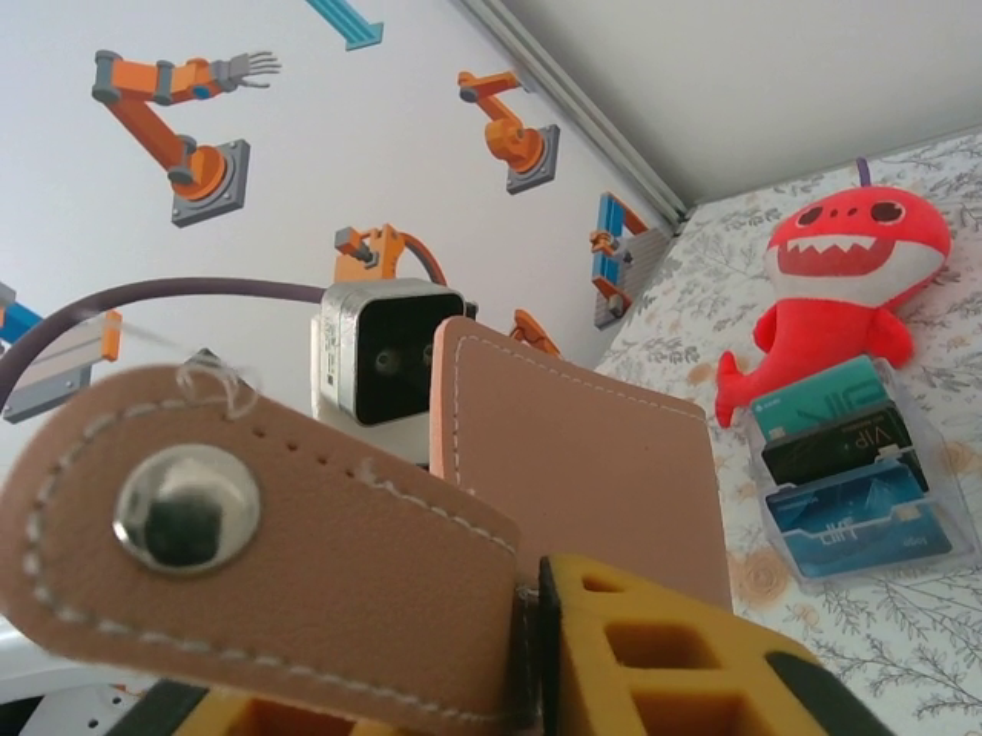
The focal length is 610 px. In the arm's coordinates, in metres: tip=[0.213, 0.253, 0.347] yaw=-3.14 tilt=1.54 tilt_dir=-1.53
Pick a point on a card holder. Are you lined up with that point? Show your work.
Card holder: at (583, 462)
Going straight down, the gripper lands: below the image
Offset right in the image ≈ 0.012 m
Offset up in the image ≈ 0.030 m
Image right, in the arm's axes = (cos(yaw), sin(yaw)) = (cos(-3.14), sin(-3.14)) = (-1.000, -0.002)
Image up, in the arm's axes = (-sin(yaw), cos(yaw)) = (0.002, -1.000)
Move = offset right * image right + offset up * image up = 0.012 * (-1.000, -0.002) + 0.030 * (0.002, -1.000) = (-0.012, -0.030) m
Target = tip + move = (0.213, 0.253) + (-0.012, -0.030) = (0.201, 0.223) m
Distance to move = sqrt((-0.012)^2 + (-0.030)^2) = 0.032 m
Lined up (within 0.02 m)? 0.032 >= 0.02, so no
